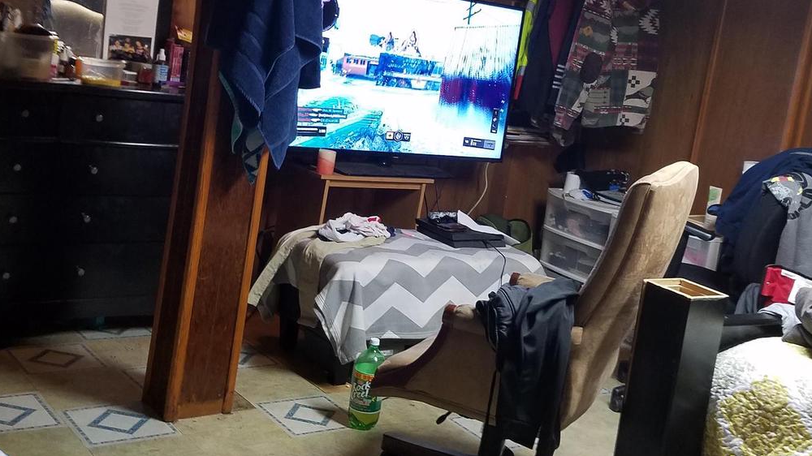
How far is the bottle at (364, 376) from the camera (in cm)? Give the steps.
Opposite edges: (371, 338), (362, 431)
Physical size ~ 33.3 cm
Size in the image = sqrt((371 - 362)**2 + (431 - 338)**2) = 93 px
Focal length ~ 940 px
Distance = focal length * physical size / size in the image = 940 * 33.3 / 93 = 336.6 cm
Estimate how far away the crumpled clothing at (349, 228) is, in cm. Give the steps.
Opposite edges: (317, 230), (388, 230)
Physical size ~ 31.4 cm
Size in the image = 388 - 317 = 71 px
Distance = focal length * physical size / size in the image = 940 * 31.4 / 71 = 415.7 cm
